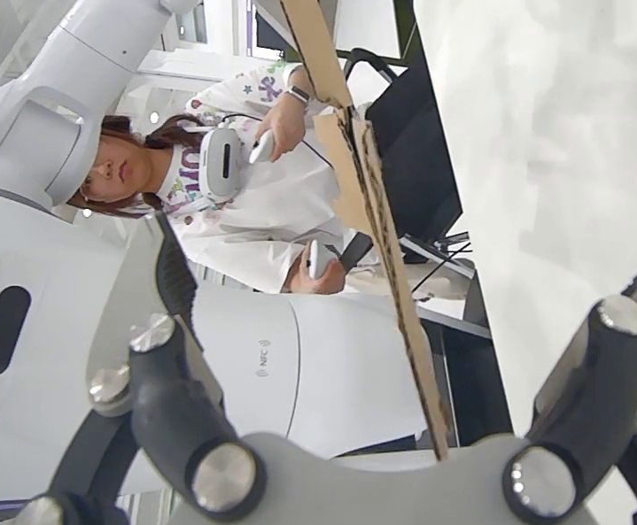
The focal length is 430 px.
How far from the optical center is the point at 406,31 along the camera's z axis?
0.93 m

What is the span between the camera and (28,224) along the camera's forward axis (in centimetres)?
42.5

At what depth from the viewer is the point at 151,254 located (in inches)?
4.28

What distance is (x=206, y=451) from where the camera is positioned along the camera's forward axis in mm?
72

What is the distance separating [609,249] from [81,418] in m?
0.41

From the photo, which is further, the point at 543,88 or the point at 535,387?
the point at 535,387

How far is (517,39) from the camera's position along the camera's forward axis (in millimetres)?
302

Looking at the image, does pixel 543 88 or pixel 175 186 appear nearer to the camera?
pixel 543 88

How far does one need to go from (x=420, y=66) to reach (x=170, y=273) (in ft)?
2.54

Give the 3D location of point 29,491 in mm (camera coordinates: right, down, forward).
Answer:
(-220, 174, 384)

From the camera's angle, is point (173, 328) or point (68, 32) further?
point (68, 32)

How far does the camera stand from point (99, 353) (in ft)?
0.32

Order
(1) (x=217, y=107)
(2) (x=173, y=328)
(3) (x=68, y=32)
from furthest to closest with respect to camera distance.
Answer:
(1) (x=217, y=107) > (3) (x=68, y=32) > (2) (x=173, y=328)

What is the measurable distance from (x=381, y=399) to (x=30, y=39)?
233.71 inches

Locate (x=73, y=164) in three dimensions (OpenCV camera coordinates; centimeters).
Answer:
(-28.4, -11.6, 53.2)

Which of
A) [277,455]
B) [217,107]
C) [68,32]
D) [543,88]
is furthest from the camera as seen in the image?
[217,107]

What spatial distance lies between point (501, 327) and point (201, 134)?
2.607ft

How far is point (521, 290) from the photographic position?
0.33 meters

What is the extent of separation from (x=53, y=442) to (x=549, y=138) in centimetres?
44.4

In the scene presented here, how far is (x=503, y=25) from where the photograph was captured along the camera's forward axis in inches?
12.72

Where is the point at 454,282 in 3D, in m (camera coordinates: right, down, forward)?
(0.323, 0.049, 1.001)

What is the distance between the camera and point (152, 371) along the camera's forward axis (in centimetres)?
8.4

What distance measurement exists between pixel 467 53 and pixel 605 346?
0.43 metres
